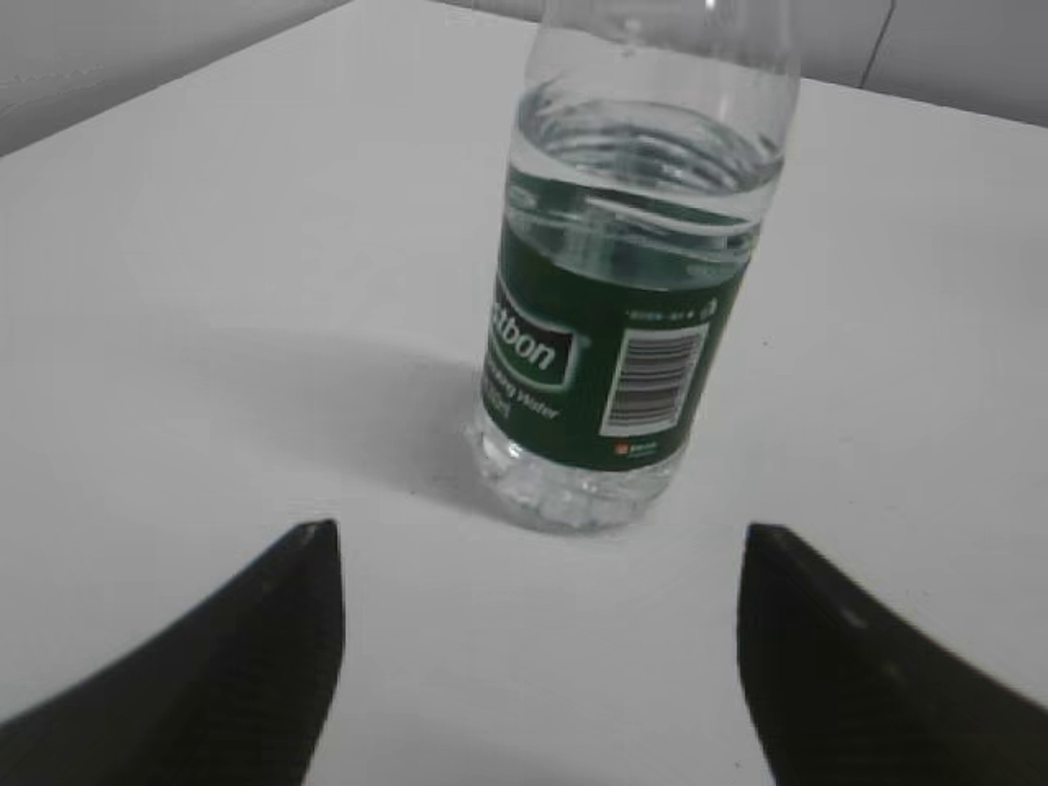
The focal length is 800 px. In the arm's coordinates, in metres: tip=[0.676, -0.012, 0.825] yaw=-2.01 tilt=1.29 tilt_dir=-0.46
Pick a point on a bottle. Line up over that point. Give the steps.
Bottle: pixel (616, 310)
Where the gripper would land: (512, 785)
Offset right in the image ≈ 0.017 m
Offset up in the image ≈ 0.067 m
Image right, in the arm's axes = (cos(yaw), sin(yaw)) = (cos(-2.01), sin(-2.01)) = (-0.425, -0.905)
Image up, in the arm's axes = (-sin(yaw), cos(yaw)) = (0.905, -0.425)
Move = offset right · image right + offset up · image up = 0.017 · (-0.425, -0.905) + 0.067 · (0.905, -0.425) = (0.053, -0.044) m
Target = tip + move = (0.676, -0.012) + (0.053, -0.044) = (0.729, -0.056) m
Distance to move = √(0.053² + (-0.044)²) = 0.069 m
Lined up already (within 0.02 m)? 0.069 ≥ 0.02, so no
